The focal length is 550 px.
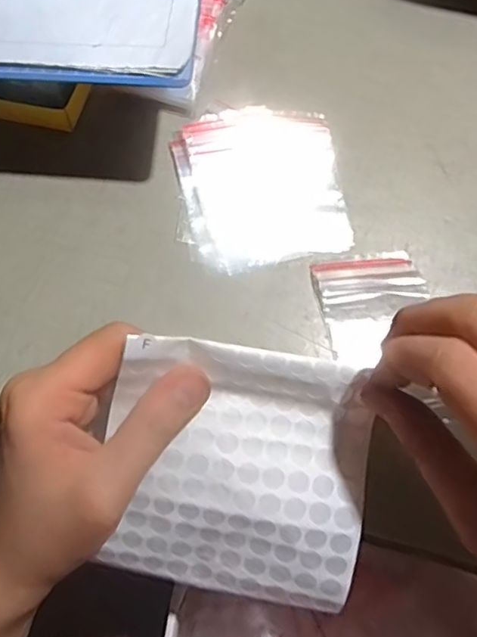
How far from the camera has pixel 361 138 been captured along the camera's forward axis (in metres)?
0.37

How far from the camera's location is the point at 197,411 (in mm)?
262

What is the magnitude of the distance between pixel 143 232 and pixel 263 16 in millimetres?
212

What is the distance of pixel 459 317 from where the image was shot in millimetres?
231

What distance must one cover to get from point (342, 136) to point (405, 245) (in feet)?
0.28

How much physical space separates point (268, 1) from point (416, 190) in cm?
19.9

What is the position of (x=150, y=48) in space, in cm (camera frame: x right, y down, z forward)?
(-5.1, -15.7, 29.2)

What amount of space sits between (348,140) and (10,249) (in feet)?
0.78

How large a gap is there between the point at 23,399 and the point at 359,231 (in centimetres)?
22.3

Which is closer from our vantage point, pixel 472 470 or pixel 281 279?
pixel 472 470

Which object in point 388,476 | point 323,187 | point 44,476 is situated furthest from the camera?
point 323,187

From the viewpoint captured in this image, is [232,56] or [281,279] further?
[232,56]

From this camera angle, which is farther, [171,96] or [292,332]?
[171,96]

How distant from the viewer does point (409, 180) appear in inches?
14.35

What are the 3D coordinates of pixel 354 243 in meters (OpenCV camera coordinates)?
(0.072, -0.049, 0.349)

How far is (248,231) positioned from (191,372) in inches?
4.77

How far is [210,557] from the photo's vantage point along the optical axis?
293 mm

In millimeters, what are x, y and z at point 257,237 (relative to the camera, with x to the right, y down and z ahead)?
(11, -53, 343)

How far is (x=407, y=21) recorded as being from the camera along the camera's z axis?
414 millimetres

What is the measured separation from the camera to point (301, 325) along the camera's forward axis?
0.33 metres

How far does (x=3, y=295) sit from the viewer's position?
326mm

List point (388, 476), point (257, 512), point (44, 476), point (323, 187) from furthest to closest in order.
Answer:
point (323, 187) → point (388, 476) → point (257, 512) → point (44, 476)

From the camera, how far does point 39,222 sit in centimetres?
34.5
